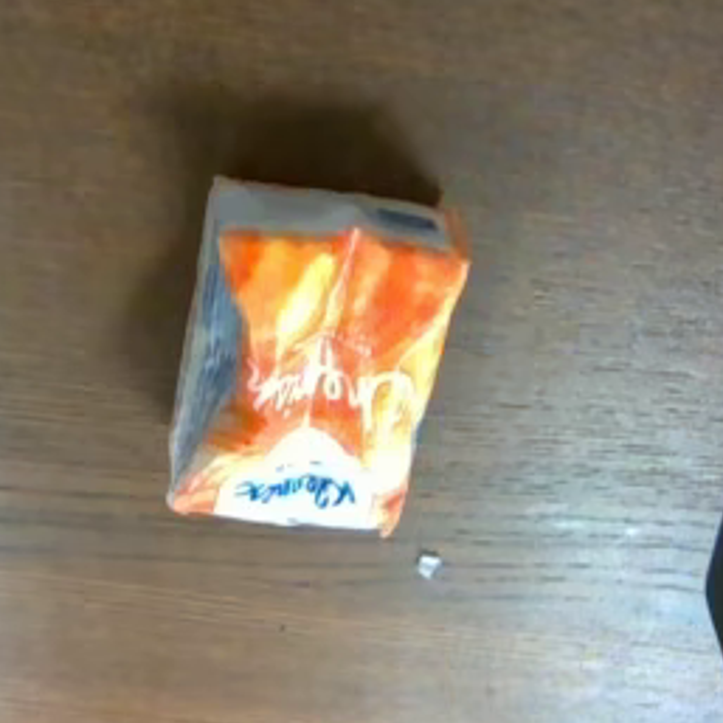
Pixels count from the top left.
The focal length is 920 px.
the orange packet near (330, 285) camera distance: 6.9 in
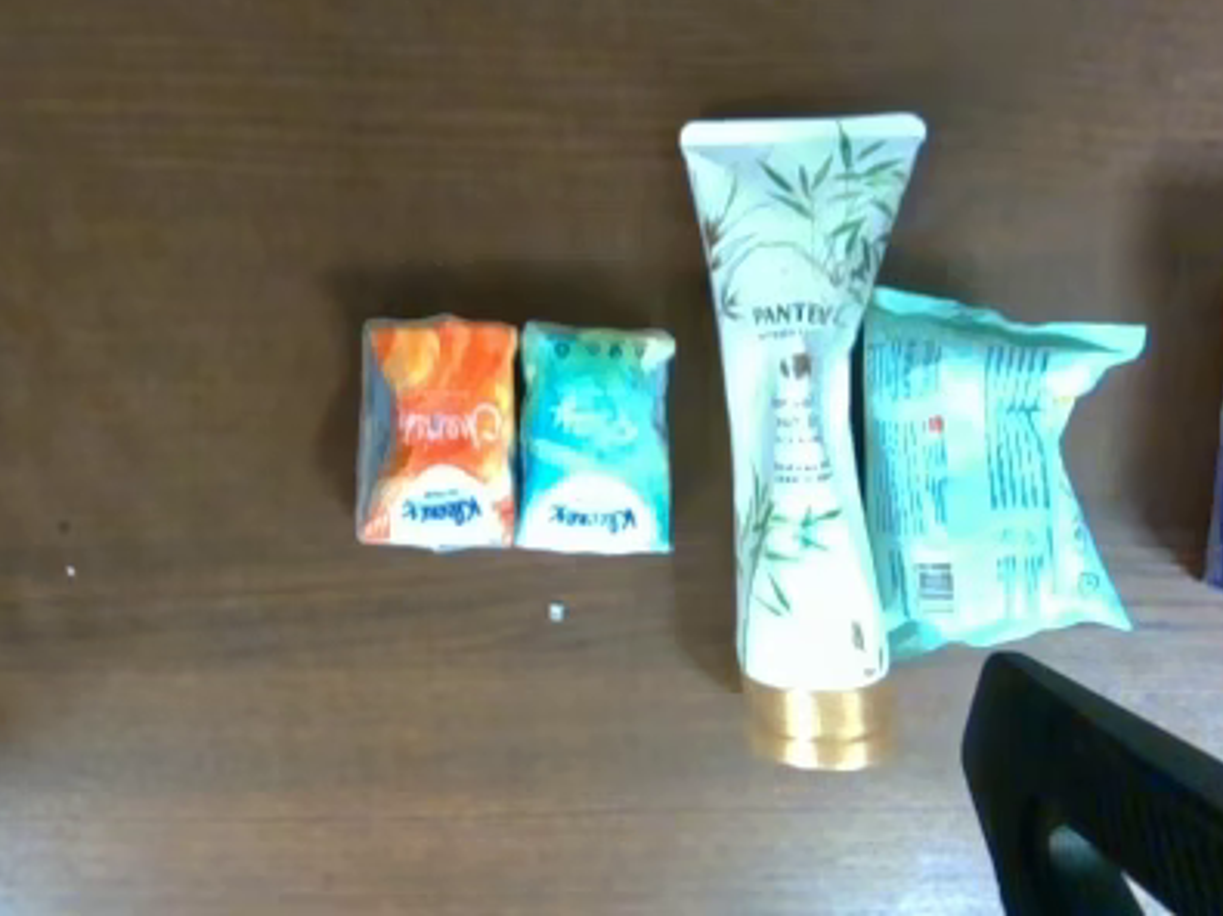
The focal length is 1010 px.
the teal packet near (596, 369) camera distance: 12.8 in
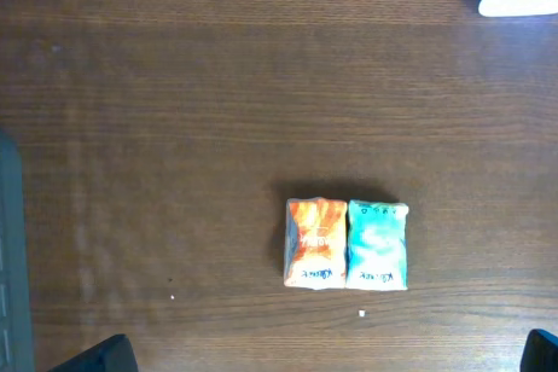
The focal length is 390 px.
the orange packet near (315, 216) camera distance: 12.9 in
